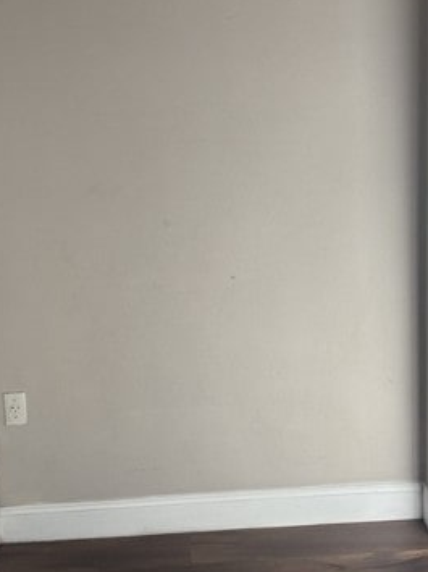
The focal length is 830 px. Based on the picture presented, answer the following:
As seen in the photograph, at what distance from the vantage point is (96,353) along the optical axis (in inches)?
108

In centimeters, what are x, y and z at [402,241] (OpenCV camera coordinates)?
(62, -15, 272)

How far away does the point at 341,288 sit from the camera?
9.01 feet

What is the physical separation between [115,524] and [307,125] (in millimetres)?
1498

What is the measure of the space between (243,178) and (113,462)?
3.47 ft

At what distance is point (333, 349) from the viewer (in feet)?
9.15

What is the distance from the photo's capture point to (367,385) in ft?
9.26

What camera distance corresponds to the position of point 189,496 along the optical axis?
9.42 feet

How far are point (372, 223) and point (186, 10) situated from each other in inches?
35.4

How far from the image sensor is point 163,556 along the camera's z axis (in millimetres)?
2762

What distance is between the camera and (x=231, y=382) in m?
2.79

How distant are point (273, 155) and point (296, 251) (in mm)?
320

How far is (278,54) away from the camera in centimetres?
256

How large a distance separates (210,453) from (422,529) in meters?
0.77

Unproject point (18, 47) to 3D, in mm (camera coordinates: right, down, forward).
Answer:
(-598, -730, 2521)

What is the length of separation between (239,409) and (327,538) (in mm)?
529

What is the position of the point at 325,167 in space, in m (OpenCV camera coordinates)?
(0.36, -0.38, 2.65)

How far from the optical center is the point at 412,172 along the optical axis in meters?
2.68
